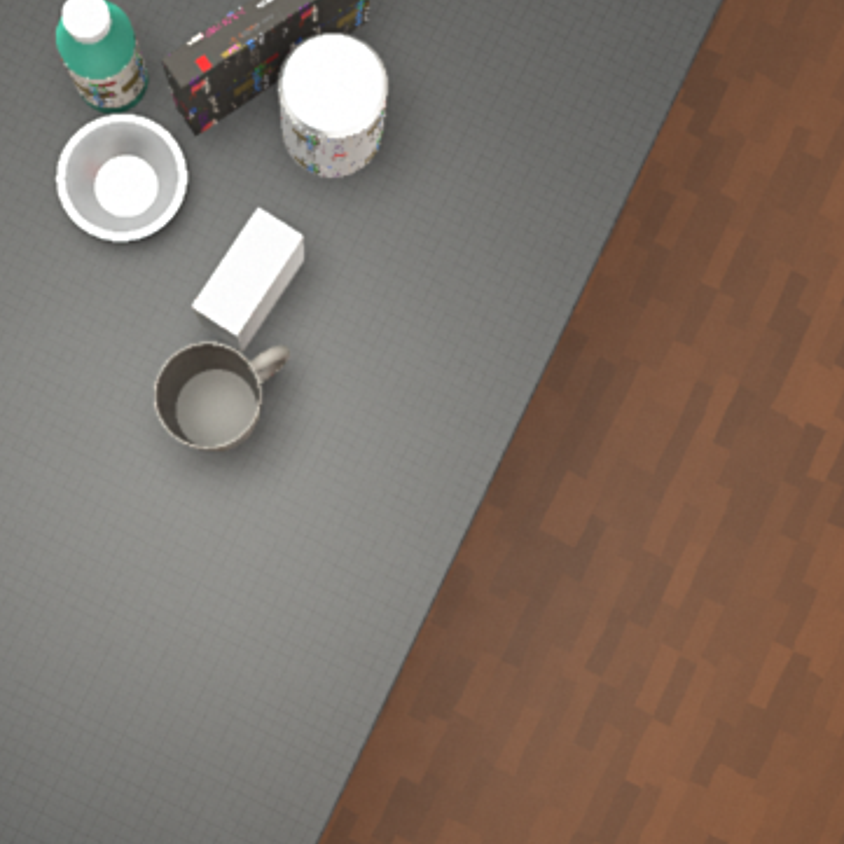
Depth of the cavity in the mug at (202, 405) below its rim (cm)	8.6 cm
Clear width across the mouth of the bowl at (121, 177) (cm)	8.4 cm
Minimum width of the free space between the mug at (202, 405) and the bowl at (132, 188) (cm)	10.1 cm
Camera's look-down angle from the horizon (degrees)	83 deg
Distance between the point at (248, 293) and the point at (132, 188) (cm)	15.0 cm
